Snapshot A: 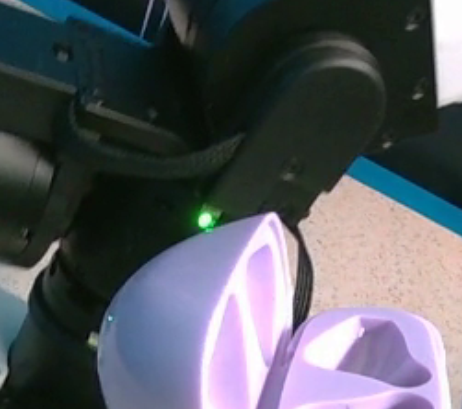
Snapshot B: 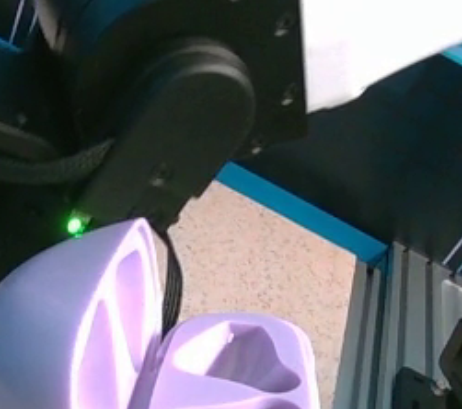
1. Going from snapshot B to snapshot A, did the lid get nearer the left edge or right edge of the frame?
right edge
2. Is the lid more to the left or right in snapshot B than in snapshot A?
left
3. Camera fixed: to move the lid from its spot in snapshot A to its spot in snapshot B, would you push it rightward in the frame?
no
